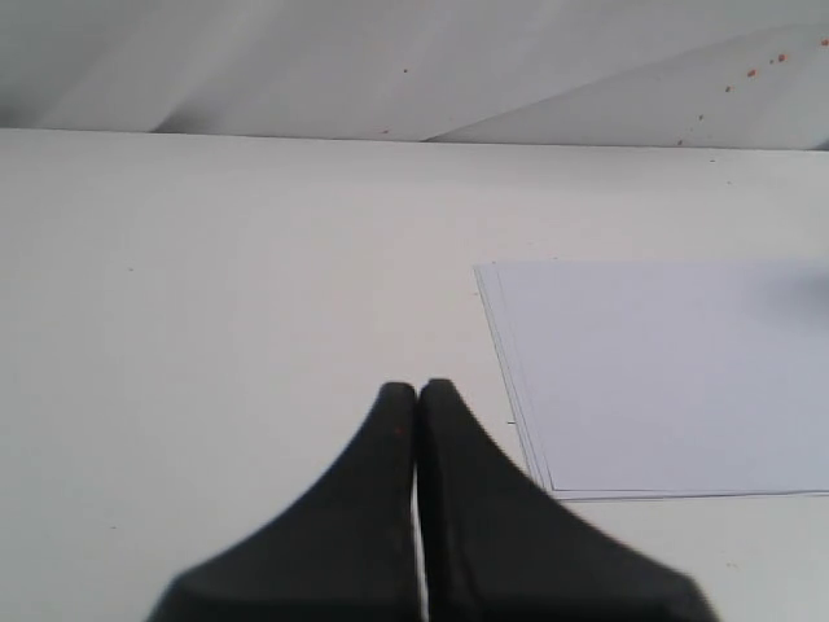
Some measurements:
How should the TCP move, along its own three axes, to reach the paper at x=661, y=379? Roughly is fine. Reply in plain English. You'd move 6 inches to the right, 5 inches down and 10 inches forward.
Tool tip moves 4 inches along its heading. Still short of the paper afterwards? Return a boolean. true
